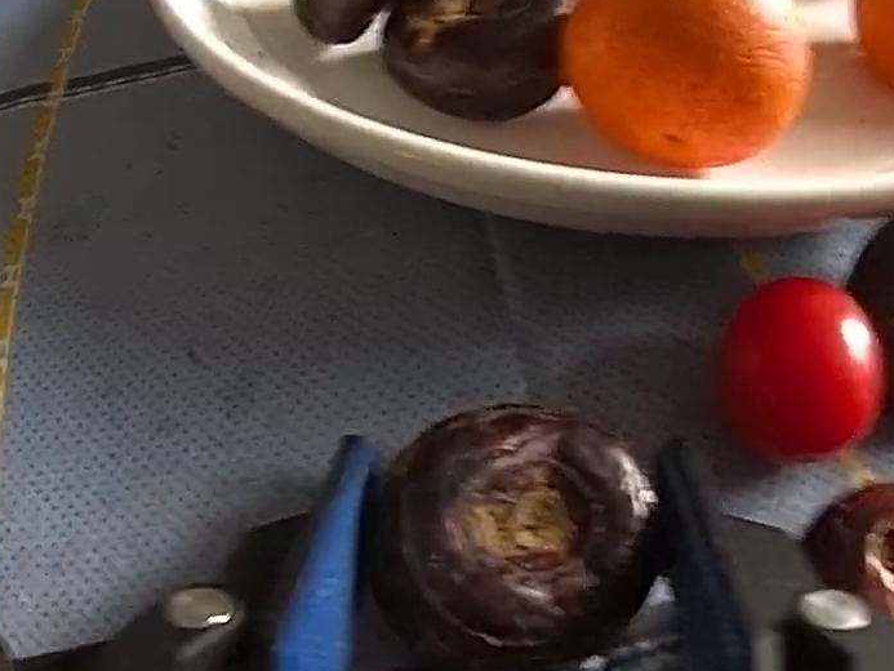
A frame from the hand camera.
Looking at a see-through print of this image from the printed side, is the tomato located at x=800, y=355 to the right or left of the dark brown fruit located at x=514, y=547?
Answer:
right
Which way should the white plate located at x=864, y=146 slide to get closer to the centre of the photo, right or left?
Answer:
left
Which way, right or left, would the tomato located at x=800, y=355 travel in the picture if someone kicked it straight at the dark brown fruit located at x=514, y=547?
Answer:
left
